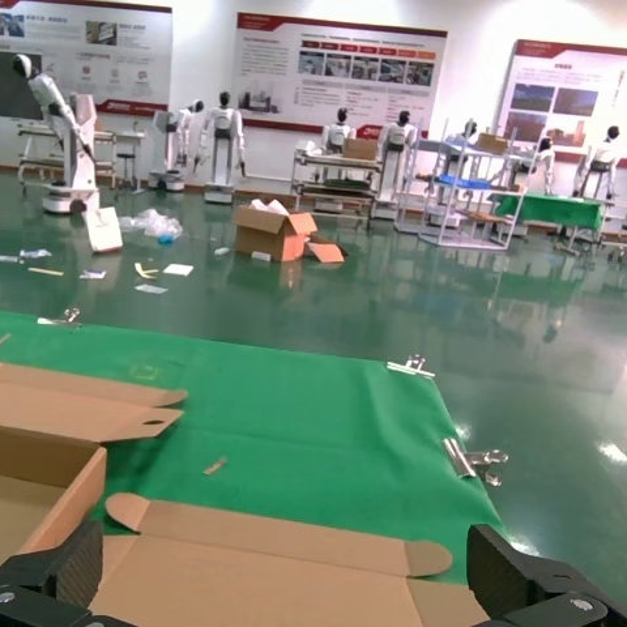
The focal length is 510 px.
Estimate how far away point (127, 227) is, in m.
4.942
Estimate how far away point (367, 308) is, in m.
3.563
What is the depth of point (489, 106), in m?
6.082
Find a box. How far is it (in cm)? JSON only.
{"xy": [276, 235], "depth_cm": 439.4}
